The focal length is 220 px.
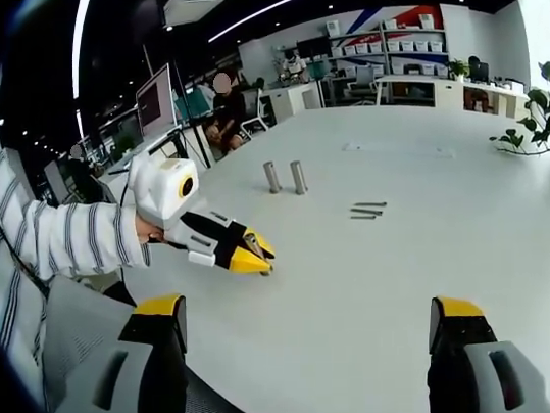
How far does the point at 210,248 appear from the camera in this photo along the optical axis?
0.765ft

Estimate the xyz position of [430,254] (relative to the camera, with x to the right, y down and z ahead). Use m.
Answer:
(0.194, 0.061, 0.220)

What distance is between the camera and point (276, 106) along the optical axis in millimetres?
3387

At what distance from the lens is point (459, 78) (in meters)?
1.677

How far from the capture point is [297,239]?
0.322 meters

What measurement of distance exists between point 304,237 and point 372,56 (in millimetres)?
5174

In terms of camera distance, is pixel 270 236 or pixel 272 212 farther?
pixel 272 212

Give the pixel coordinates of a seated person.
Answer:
(225, 107)

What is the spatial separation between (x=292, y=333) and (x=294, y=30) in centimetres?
613.7

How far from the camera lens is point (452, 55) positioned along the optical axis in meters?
2.454

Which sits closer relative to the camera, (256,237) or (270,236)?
(256,237)

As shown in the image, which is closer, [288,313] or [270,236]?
[288,313]

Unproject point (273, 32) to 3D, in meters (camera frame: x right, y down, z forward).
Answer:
(-0.171, -4.664, 4.480)

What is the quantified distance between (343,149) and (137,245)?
514 mm

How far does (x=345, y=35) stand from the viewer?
12.095 ft

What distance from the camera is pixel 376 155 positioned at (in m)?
0.471

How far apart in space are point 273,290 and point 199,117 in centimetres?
188.7

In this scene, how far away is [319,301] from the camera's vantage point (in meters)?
0.227
